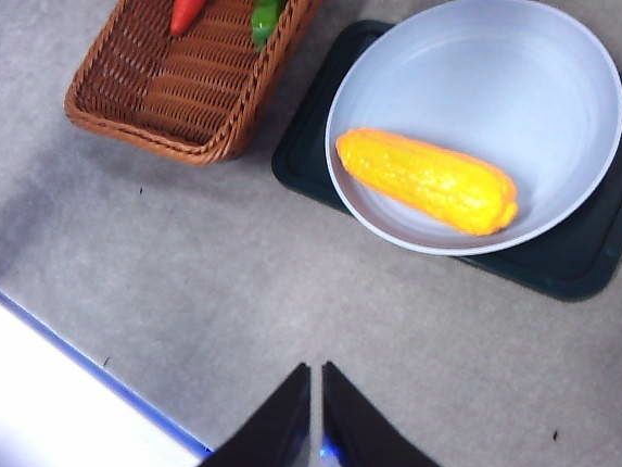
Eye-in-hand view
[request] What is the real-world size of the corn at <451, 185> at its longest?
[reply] 13.3 cm
